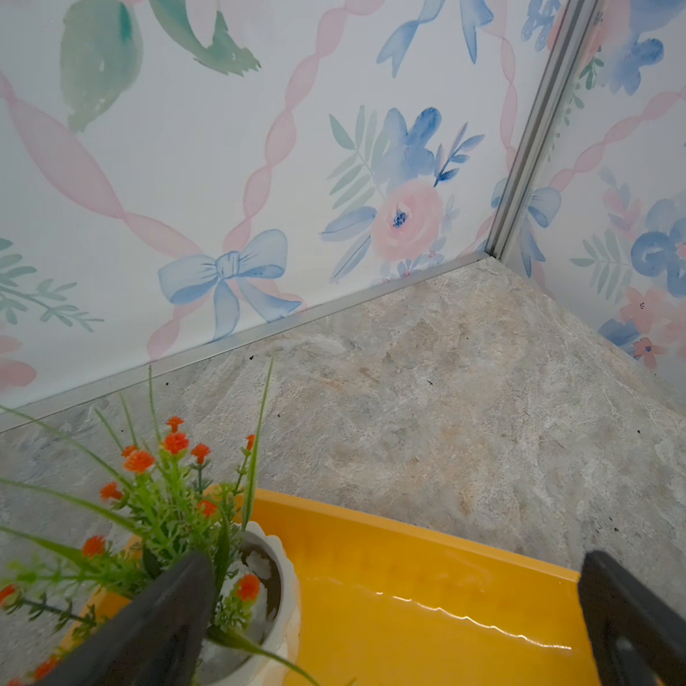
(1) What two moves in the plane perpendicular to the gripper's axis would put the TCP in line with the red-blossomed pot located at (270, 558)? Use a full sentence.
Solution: To line the gripper up with the red-blossomed pot located at (270, 558) in its own frame, it should move 77 mm to the left and 123 mm down.
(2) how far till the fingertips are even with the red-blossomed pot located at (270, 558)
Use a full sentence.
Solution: Counting only the direction the gripper points, the red-blossomed pot is ahead of the jaw tips by 92 mm.
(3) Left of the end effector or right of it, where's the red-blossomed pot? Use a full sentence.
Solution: Aligning the TCP with the red-blossomed pot requires a shift to the left.
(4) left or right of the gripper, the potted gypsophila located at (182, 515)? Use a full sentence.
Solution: Measured against the claw, the potted gypsophila located at (182, 515) lies left.
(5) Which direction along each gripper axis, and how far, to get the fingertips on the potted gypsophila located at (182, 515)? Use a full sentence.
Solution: The TCP reaches the potted gypsophila located at (182, 515) after a tool-frame translation of 104 mm to the left, 63 mm down and 70 mm forward.
